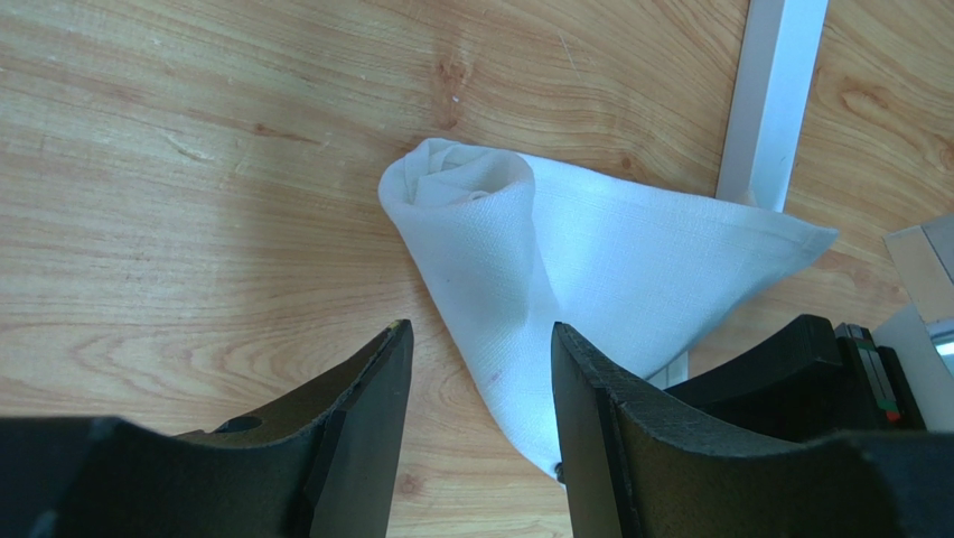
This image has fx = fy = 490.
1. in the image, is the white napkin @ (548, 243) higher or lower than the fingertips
In the image, the white napkin @ (548, 243) appears higher than the fingertips.
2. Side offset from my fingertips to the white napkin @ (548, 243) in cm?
2.8 cm right, more or less.
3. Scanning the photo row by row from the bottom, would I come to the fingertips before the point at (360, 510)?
No.
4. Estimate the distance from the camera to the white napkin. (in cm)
Around 21.2 cm.
